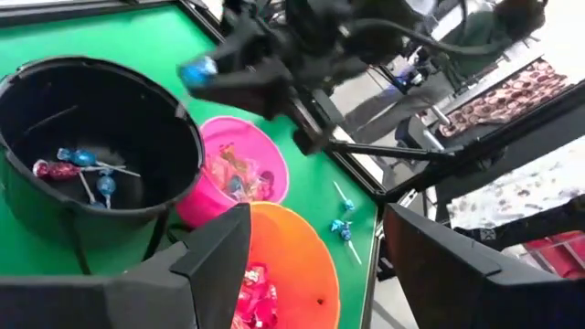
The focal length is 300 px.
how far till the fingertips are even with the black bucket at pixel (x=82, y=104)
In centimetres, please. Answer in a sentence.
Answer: The approach-axis offset between the TCP and the black bucket at pixel (x=82, y=104) is 24 centimetres.
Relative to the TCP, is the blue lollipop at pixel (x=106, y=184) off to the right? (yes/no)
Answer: no
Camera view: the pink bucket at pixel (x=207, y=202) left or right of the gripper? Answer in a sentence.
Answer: Relative to my fingers, the pink bucket at pixel (x=207, y=202) is on my left.
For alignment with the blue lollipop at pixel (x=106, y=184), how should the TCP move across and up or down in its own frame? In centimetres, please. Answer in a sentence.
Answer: Aligning the claw with the blue lollipop at pixel (x=106, y=184) in the end effector's frame takes 24 centimetres left and 9 centimetres down.
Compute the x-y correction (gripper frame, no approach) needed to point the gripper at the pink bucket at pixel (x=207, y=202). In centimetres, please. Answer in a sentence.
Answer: To center the pink bucket at pixel (x=207, y=202) on the tool axis, the gripper moves 12 centimetres left and 11 centimetres down.
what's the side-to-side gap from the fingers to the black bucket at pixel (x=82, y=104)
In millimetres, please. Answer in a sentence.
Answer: To line the gripper up with the black bucket at pixel (x=82, y=104), it needs to move 251 millimetres left.
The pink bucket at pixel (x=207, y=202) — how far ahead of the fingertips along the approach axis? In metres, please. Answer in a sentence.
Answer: Along the gripper's pointing direction, the pink bucket at pixel (x=207, y=202) lies ahead of the fingertips by 0.23 metres.
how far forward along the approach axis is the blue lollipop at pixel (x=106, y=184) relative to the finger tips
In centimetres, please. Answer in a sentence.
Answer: The axial distance from the jaws to the blue lollipop at pixel (x=106, y=184) is 24 centimetres.
